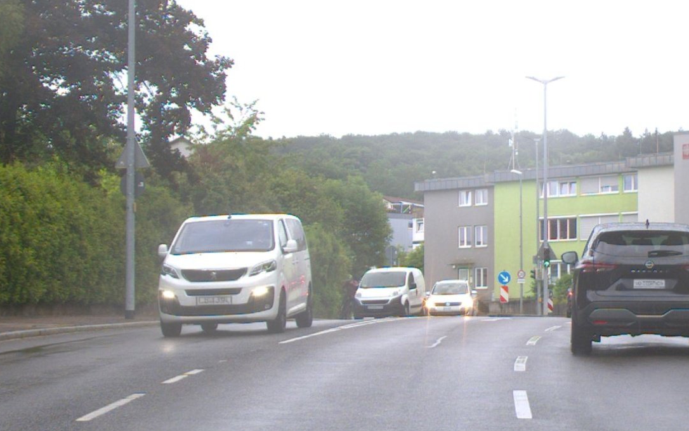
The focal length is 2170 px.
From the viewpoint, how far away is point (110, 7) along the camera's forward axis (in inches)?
2126

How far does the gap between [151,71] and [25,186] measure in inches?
396

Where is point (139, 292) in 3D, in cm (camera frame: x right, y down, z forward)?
(-491, 183, 5256)

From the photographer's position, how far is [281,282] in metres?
33.4

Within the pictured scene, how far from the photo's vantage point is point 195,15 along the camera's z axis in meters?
56.0

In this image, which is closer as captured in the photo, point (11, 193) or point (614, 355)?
point (614, 355)

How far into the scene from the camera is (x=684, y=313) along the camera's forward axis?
24997 millimetres

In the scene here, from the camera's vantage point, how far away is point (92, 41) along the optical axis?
49.6 meters

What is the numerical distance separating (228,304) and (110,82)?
1778 centimetres

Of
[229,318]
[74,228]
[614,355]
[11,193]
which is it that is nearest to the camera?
[614,355]

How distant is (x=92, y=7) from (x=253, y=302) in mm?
18698

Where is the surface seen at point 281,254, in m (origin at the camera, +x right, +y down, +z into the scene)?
(-0.98, 0.59, 33.80)

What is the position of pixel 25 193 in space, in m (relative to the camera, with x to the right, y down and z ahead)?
(-6.30, -0.43, 43.28)

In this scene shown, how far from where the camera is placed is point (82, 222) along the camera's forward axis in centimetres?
4698

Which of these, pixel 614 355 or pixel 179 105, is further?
pixel 179 105

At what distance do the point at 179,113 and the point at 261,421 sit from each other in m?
42.0

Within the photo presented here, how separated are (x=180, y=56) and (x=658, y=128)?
30.4 meters

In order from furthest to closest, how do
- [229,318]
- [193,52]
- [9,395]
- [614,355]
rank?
[193,52] → [229,318] → [614,355] → [9,395]

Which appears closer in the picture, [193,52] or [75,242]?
[75,242]

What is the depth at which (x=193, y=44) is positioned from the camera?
53606 mm

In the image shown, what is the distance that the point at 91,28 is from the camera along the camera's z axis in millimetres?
50076

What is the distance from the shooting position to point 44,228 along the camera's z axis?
146 ft

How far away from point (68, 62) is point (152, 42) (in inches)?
113
